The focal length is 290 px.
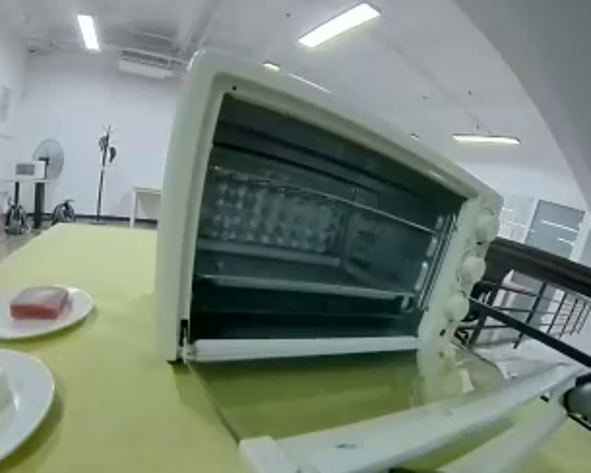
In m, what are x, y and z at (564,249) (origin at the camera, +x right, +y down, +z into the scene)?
(4.424, -0.106, 3.750)

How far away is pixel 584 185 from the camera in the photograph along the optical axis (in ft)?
8.149

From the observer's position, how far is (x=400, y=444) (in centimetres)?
8.0

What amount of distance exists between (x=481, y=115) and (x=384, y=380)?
517.5 centimetres

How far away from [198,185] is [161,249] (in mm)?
57

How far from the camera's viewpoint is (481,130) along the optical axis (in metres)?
4.486

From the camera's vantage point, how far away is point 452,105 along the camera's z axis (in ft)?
14.080

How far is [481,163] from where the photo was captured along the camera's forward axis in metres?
5.093

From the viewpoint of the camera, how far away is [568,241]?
371.6cm

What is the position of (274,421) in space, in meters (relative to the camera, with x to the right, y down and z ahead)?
(-0.023, 0.153, 0.214)

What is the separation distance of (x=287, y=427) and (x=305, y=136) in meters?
0.271

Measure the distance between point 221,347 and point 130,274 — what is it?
33.9 centimetres

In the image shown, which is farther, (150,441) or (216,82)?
(216,82)

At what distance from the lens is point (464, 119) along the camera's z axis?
445.4cm

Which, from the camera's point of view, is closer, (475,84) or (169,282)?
(169,282)

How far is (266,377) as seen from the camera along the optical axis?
0.918 feet

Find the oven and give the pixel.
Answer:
[311,237]

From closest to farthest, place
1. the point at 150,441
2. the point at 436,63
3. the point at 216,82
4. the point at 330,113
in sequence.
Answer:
the point at 150,441
the point at 216,82
the point at 330,113
the point at 436,63

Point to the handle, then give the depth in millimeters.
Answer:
(425, 423), 91 millimeters
